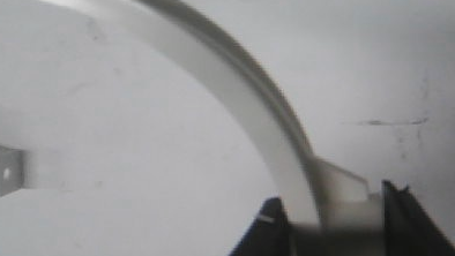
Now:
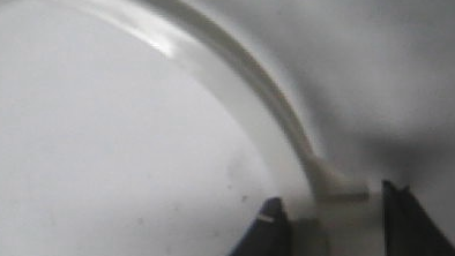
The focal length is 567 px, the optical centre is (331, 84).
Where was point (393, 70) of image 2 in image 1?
out of view
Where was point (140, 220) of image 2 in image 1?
[46, 56]
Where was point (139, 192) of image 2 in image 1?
[46, 41]
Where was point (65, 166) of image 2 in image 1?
[11, 28]
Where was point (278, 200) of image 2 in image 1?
on the gripper
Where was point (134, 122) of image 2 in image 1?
[46, 5]
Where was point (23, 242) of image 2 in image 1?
out of view
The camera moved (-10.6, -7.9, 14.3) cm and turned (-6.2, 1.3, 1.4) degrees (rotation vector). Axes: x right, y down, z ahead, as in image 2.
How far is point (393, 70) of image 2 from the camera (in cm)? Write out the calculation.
In image 1: out of view, so can't triangulate
Depth by eye ~ 13.8 cm
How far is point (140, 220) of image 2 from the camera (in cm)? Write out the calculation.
In image 1: (46, 56)
Lens distortion: small
Corrected for the turn = (46, 56) rotated by (6.2, -1.3, -1.4) degrees = (25, 1)
Parallax in y = 1 - 220 = -219 px
Pixels from centre = 1 - 84 = -83 px
Depth = (focal length * move down - pixels from centre * move ahead) / parallax = (567 * (-7.9) - (-83) * 14.3) / (-219) = (-4479.3 - (-1186.9)) / (-219) = -3292.4 / (-219) = 15.0 cm
